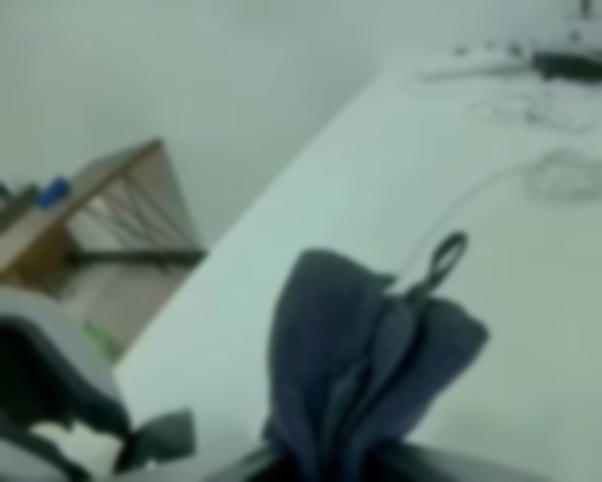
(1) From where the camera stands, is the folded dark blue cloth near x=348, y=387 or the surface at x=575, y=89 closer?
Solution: The folded dark blue cloth near x=348, y=387
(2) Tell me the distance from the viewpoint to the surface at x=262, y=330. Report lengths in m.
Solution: 0.297 metres
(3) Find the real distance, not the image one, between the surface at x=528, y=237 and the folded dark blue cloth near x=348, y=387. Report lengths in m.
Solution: 0.257 metres
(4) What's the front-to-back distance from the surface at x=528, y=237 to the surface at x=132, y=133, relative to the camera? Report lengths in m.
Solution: 1.118 metres
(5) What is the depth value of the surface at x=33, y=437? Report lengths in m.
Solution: 0.105 metres
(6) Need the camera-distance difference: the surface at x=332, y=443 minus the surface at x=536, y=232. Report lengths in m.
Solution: -0.178 metres
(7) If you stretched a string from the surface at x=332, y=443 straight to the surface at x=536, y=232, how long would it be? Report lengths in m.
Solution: 0.274 metres
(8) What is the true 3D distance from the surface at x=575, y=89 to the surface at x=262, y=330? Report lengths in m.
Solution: 0.585 metres
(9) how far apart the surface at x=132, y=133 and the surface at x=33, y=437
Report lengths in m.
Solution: 1.505 metres
